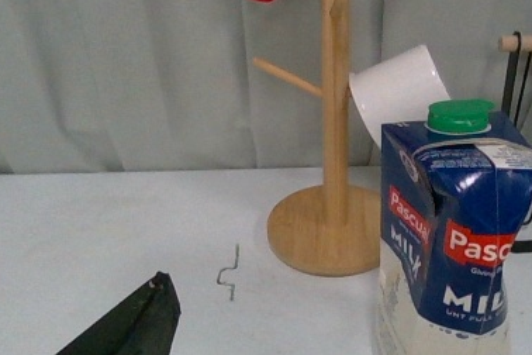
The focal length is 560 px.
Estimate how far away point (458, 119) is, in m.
0.27
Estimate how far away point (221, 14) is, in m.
0.50
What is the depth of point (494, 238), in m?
0.24
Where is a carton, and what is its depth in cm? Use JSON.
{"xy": [458, 193], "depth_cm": 23.7}
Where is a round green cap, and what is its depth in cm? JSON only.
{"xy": [463, 116], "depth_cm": 27.1}
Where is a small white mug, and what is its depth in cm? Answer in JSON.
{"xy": [397, 90], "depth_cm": 42.3}
